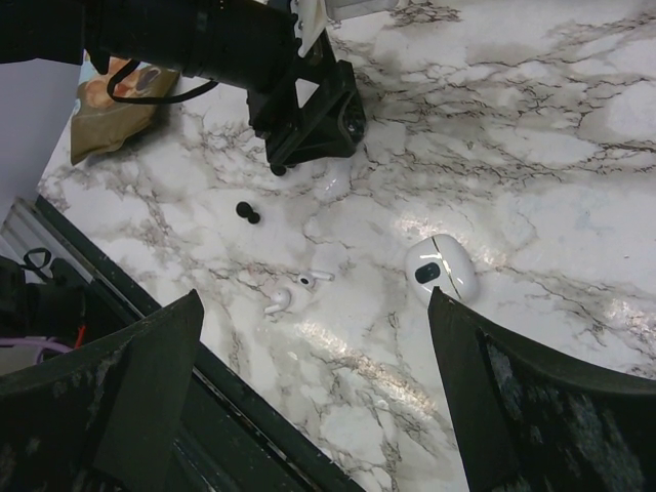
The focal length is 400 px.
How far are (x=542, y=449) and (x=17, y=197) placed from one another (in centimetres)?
81.9

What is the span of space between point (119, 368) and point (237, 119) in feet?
1.321

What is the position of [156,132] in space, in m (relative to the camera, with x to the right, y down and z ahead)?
(-0.225, -0.149, 0.517)

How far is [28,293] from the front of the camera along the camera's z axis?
1.459 feet

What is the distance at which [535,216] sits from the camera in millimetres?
286

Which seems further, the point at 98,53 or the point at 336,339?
the point at 336,339

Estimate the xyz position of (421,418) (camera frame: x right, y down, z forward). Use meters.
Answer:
(0.067, 0.126, 0.295)

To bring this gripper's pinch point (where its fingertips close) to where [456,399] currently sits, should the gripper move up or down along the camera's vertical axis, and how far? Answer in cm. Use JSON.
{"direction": "down", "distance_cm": 2.5}

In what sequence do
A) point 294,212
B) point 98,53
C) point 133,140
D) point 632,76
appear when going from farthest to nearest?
point 133,140 → point 294,212 → point 632,76 → point 98,53

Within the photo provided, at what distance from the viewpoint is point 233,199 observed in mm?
429

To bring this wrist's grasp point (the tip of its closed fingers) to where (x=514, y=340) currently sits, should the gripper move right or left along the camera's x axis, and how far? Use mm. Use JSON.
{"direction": "right", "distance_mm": 50}

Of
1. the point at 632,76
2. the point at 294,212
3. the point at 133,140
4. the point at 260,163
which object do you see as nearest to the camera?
the point at 632,76

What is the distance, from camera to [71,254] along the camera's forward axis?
21.81 inches

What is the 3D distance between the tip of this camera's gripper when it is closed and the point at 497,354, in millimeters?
74

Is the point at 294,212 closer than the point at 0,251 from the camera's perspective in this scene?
Yes

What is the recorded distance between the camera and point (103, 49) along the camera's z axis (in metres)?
0.229

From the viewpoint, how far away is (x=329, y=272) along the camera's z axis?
1.170ft

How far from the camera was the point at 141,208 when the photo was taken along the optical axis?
0.500 meters

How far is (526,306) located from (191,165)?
0.383 metres

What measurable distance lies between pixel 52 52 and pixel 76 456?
0.702ft

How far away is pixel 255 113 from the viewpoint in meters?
0.295

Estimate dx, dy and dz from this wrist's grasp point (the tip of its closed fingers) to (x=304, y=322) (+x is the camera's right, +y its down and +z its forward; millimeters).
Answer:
(-17, 46, 209)

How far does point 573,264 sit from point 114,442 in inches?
11.02

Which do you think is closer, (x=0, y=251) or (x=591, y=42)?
(x=591, y=42)

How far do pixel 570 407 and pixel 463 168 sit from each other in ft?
0.915

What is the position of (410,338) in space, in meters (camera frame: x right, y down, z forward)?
(0.062, 0.070, 0.311)

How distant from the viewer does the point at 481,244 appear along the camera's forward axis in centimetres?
30.0
